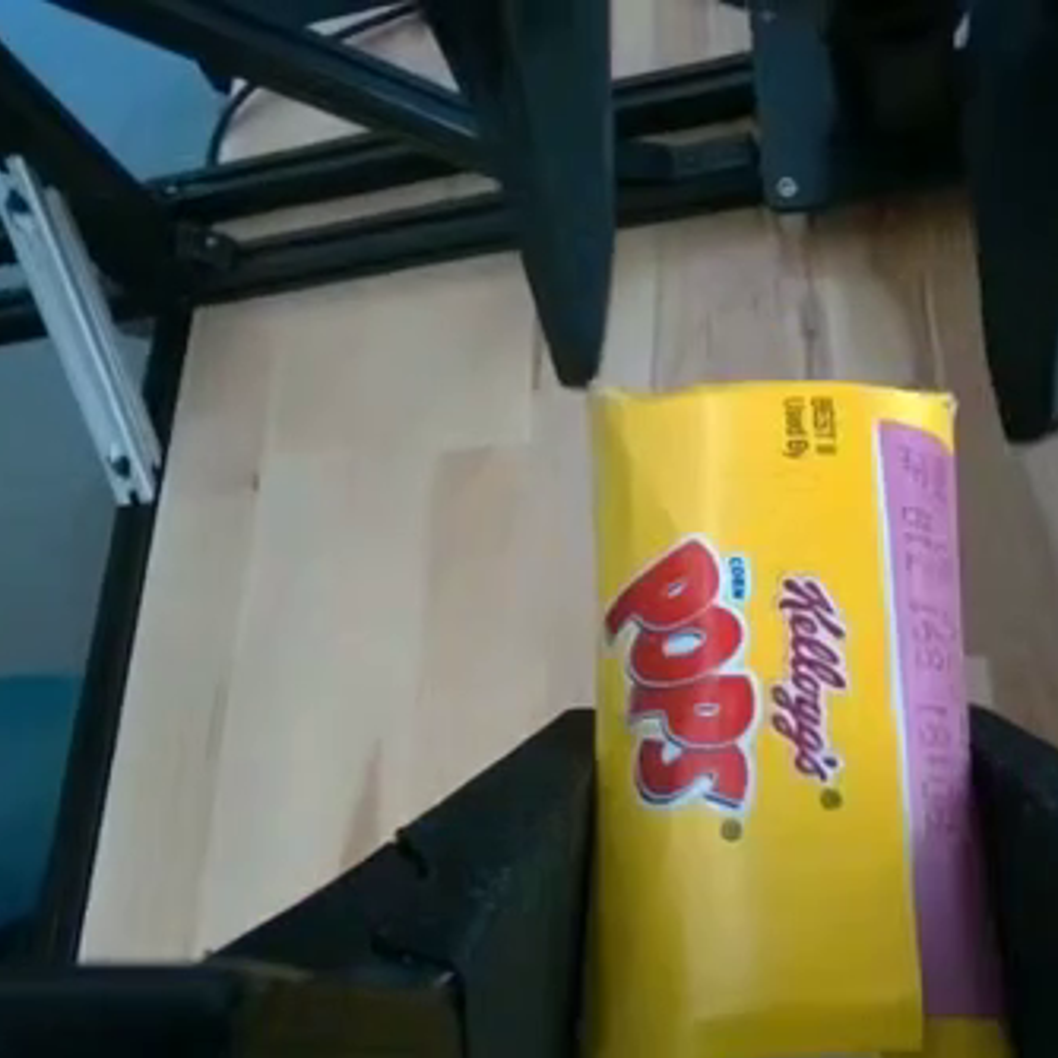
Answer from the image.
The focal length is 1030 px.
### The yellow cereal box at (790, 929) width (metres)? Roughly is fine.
Best guess: 0.03 metres.

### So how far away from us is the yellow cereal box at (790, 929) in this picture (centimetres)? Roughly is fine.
I'd say 8 centimetres.

